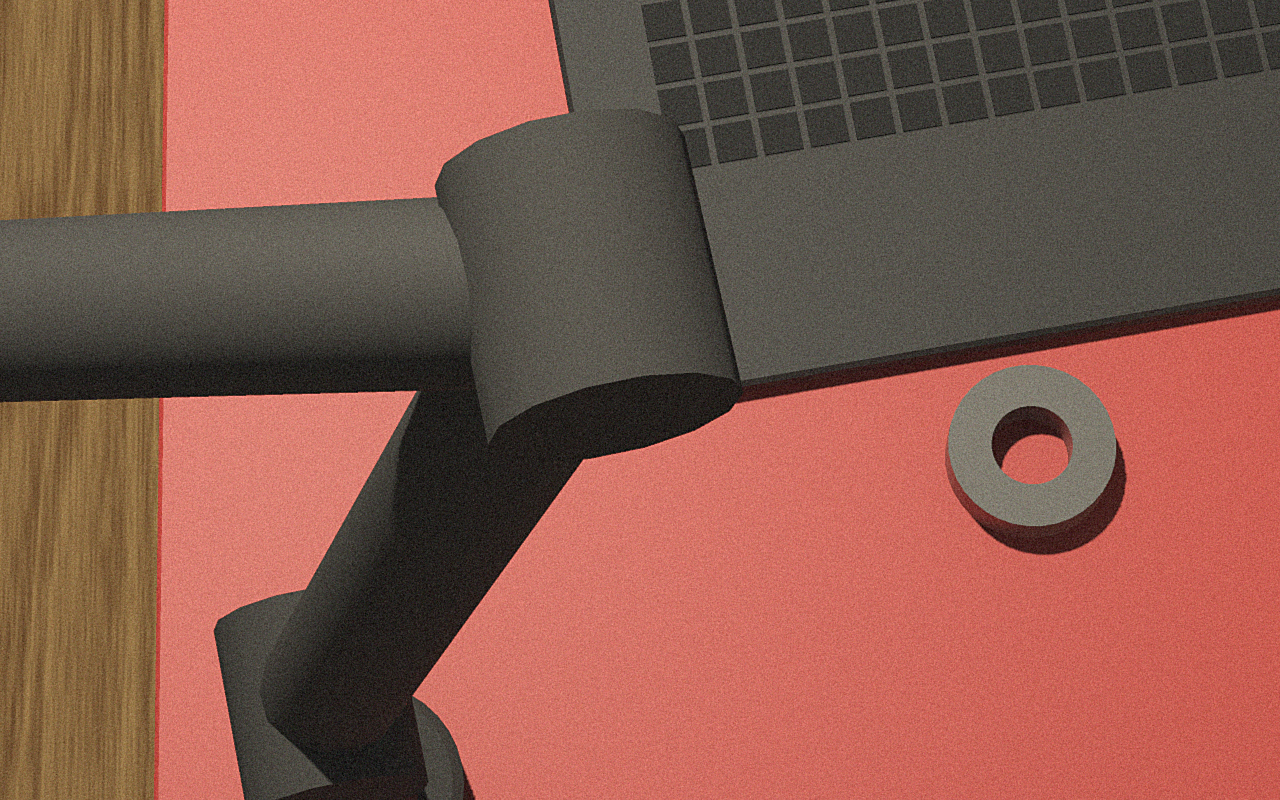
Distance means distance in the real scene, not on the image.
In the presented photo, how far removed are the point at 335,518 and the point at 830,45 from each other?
0.279 meters

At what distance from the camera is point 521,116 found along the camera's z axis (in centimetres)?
149.6

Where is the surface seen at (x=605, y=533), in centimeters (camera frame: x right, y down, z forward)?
(-1.4, 5.3, 144.5)

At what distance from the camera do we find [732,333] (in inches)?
57.32

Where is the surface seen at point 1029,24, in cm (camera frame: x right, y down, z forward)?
(15.9, -15.3, 149.2)

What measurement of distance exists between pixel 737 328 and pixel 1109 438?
15.3 centimetres

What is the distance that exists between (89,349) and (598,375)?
0.150 metres

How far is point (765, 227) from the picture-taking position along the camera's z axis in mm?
1468

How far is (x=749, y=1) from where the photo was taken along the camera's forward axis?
4.906ft

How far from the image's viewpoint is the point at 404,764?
122.0 cm

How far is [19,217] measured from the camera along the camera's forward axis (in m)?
2.396

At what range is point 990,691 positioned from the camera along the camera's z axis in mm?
1425

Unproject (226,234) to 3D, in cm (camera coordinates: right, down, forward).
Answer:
(-10.2, -4.1, 90.4)

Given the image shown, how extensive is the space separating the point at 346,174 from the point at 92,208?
3.082 ft

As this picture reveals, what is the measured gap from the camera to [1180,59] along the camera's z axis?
58.51 inches

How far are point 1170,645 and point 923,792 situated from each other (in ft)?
0.373

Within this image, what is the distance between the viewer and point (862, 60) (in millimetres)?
1488

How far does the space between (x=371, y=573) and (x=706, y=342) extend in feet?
0.734
